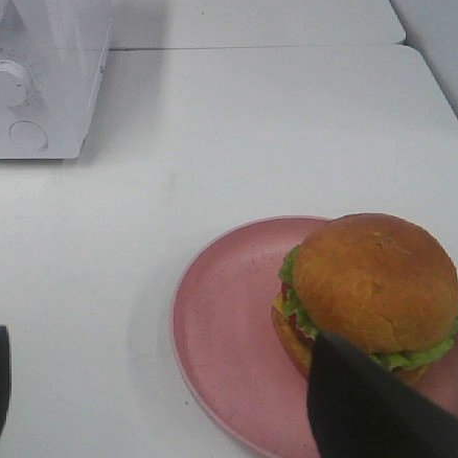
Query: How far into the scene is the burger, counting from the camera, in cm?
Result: 32.3 centimeters
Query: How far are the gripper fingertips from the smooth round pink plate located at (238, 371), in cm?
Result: 26.5 centimeters
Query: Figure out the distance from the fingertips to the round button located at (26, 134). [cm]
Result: 43.2 centimeters
